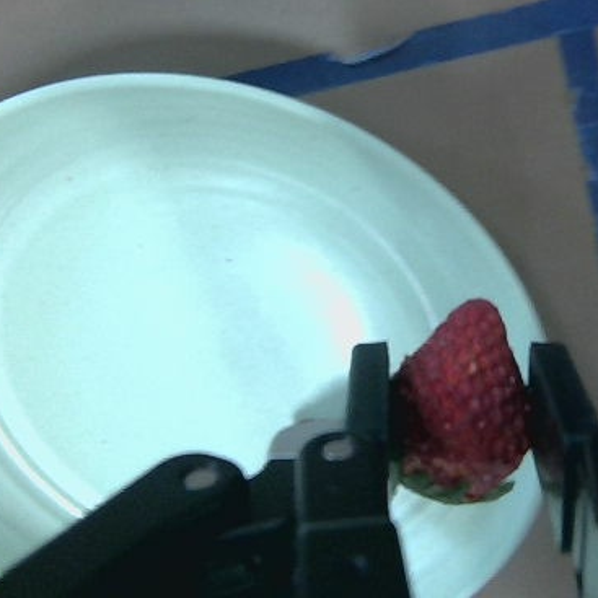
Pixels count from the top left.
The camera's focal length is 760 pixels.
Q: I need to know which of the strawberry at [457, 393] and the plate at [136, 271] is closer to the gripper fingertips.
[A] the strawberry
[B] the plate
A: A
